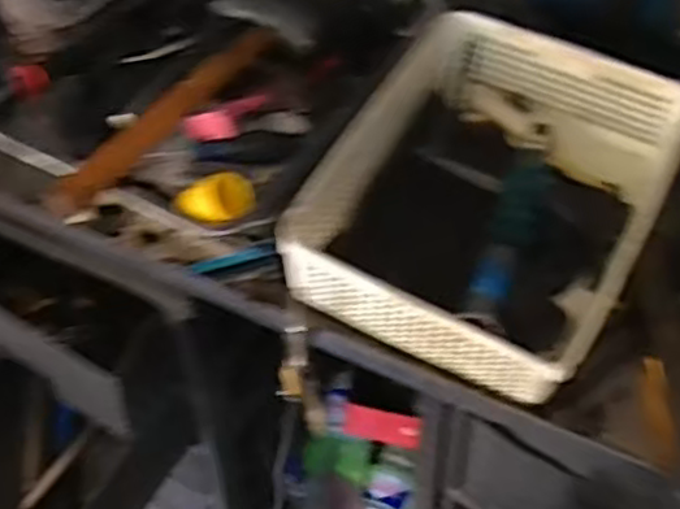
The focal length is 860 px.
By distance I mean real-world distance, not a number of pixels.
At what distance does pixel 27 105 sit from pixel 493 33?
429 mm

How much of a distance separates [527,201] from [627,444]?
8.89 inches

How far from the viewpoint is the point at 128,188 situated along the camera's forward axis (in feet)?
2.305

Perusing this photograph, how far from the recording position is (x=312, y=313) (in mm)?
706

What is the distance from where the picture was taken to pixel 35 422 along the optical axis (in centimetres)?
107.4

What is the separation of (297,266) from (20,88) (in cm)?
29.7

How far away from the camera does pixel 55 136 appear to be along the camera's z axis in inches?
28.21

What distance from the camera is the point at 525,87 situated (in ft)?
2.756

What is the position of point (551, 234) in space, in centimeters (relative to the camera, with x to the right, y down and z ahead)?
(18.2, -1.7, 74.9)

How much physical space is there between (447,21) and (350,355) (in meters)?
0.322

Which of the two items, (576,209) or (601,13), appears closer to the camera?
(576,209)

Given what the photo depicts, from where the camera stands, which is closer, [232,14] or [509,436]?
[509,436]

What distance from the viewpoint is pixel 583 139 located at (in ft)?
2.740

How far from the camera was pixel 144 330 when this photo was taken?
0.952 metres

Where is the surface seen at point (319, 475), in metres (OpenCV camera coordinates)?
(-0.034, 0.357, 1.374)

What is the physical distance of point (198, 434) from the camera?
1.046 meters

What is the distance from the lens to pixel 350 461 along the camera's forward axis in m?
1.391

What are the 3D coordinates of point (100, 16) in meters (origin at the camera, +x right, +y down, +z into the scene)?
(-0.235, -0.233, 0.848)

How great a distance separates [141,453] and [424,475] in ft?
1.102

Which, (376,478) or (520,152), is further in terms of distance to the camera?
(376,478)

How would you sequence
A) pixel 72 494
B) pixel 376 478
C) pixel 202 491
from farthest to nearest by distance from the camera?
pixel 376 478 > pixel 202 491 > pixel 72 494

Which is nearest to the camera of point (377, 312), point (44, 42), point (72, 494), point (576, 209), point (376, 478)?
point (377, 312)

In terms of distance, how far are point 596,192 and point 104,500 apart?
0.626 m
